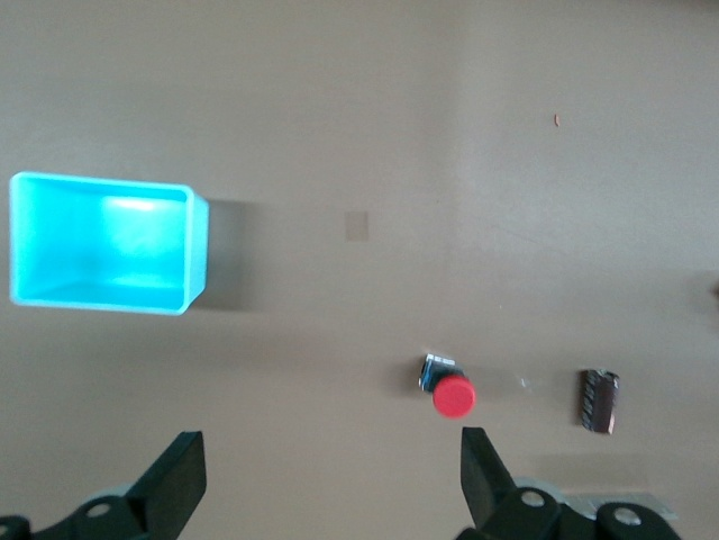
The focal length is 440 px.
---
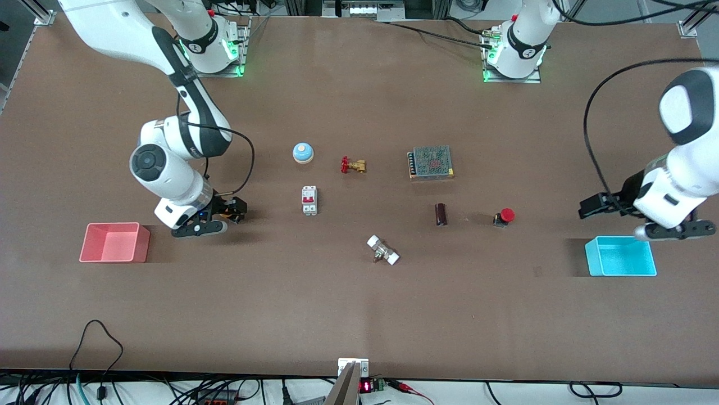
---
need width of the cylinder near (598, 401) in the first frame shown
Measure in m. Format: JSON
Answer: {"value_m": 0.038}
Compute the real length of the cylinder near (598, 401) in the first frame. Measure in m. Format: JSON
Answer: {"value_m": 0.068}
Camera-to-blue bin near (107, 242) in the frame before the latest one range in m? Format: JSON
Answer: {"value_m": 0.438}
